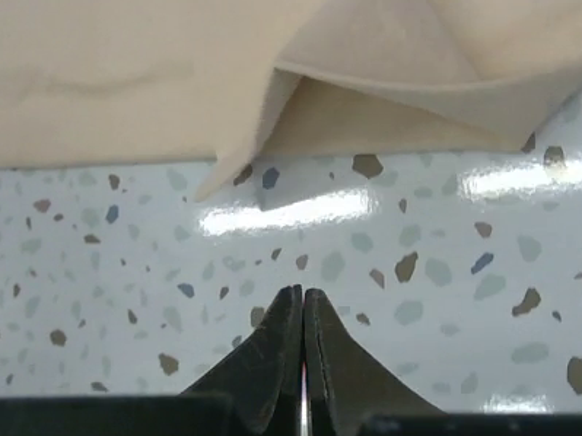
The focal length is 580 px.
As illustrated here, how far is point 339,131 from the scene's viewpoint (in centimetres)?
37.9

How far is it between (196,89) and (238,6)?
68 millimetres

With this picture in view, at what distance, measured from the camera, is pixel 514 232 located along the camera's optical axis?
32.7 centimetres

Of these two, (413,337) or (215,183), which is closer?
(413,337)

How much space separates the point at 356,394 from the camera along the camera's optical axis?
79 mm

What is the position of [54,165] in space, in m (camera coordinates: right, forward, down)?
(-0.201, 0.494, -0.044)

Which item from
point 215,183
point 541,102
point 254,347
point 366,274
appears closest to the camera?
point 254,347

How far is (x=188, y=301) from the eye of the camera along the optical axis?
1.395 feet

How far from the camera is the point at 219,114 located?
1.382ft

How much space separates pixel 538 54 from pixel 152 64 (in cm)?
27.9

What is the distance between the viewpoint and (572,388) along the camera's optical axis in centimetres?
30.8

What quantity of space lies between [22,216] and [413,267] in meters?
0.35

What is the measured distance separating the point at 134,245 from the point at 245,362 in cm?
37.6

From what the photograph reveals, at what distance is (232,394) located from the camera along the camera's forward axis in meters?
0.08

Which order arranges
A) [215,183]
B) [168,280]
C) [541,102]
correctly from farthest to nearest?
[168,280]
[215,183]
[541,102]

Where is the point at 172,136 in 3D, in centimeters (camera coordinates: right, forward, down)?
(-8.9, 43.9, -6.2)

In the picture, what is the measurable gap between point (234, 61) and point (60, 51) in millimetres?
177

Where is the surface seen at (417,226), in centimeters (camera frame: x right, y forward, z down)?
(7.9, 35.3, 0.6)

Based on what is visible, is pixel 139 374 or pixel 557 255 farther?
pixel 139 374

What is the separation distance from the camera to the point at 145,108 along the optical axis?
1.486 ft

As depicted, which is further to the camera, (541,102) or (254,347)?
(541,102)

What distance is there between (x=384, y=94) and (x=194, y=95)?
0.649ft

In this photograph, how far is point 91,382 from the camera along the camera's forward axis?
1.517ft
